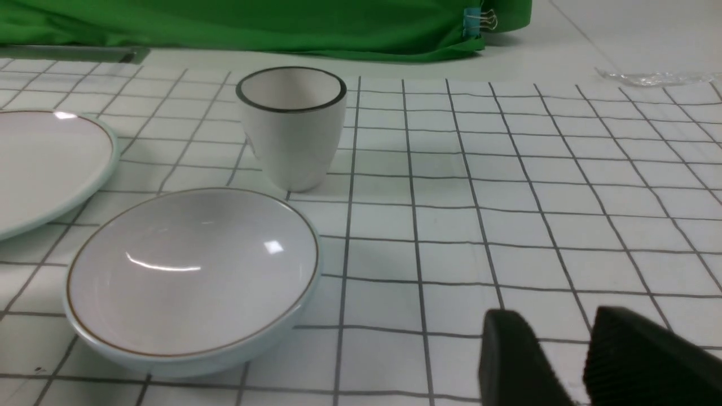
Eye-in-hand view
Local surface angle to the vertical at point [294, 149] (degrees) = 11
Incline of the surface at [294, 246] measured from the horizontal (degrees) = 65
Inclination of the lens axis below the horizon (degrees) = 38
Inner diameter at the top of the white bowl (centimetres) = 12.8
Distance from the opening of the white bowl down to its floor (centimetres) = 4.4
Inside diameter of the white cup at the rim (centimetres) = 7.0
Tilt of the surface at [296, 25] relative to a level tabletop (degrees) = 85
